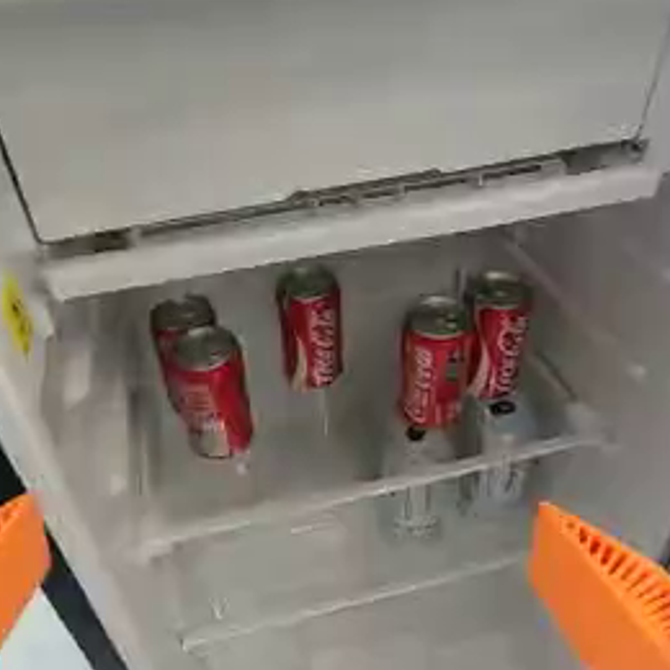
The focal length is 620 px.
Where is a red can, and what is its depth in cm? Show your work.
Position in the image: (439, 323)
Opposite edges: (433, 427), (438, 298)
Size in pixels = sqrt((438 - 433)^2 + (427 - 298)^2) = 129 px
Actual size: about 10.9 cm
Depth = focal length * actual size / size in pixels = 620 * 10.9 / 129 = 52.4 cm
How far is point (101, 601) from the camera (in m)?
0.369
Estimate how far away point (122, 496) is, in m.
0.425
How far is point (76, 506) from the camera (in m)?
0.323
